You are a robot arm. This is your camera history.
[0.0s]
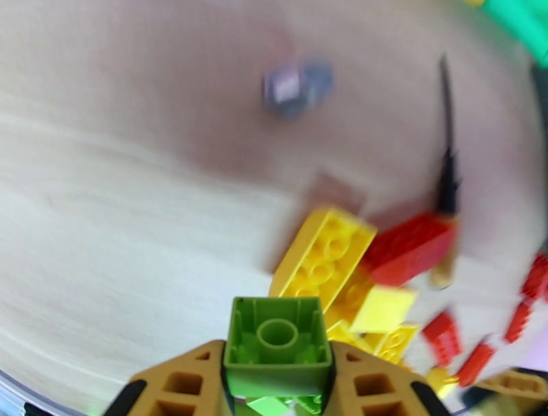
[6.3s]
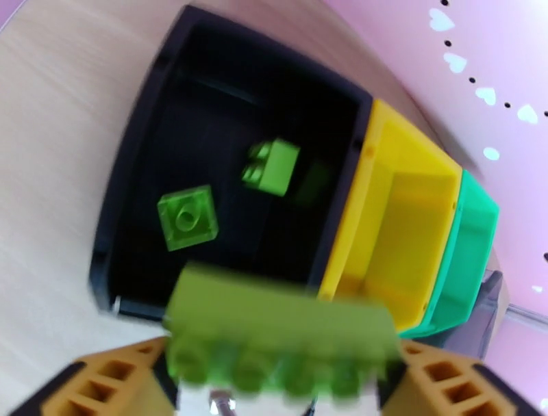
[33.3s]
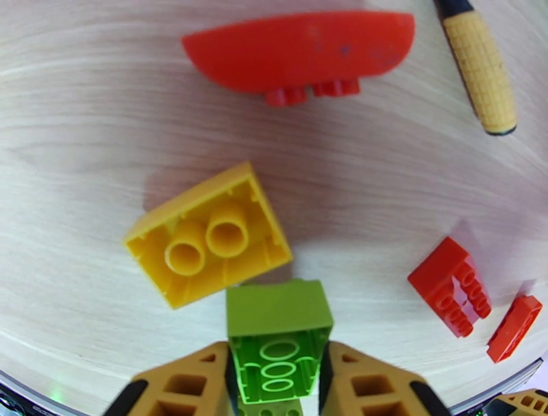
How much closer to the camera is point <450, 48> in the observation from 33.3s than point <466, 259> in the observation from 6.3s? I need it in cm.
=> 19.2
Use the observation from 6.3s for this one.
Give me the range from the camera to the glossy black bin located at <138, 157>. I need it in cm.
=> 11.8
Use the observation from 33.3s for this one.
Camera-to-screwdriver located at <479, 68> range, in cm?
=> 7.9
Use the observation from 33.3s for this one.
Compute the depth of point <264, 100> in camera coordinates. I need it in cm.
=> 9.4
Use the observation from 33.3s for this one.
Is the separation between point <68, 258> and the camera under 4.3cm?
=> no
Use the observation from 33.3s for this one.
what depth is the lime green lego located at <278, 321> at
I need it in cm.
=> 8.0
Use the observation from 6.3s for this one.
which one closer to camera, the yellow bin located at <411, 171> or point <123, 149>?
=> point <123, 149>
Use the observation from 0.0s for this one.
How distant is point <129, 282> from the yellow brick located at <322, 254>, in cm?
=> 11.4
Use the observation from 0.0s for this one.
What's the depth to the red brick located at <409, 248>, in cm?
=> 15.0
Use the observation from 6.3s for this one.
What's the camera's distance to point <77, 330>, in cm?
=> 16.9
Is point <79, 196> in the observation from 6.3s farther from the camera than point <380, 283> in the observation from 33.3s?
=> yes
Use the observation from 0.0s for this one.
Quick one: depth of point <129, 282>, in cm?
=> 15.2
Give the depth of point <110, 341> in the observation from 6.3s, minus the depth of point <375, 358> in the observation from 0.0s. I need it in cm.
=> 10.6
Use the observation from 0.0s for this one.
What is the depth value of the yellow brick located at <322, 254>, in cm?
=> 14.6
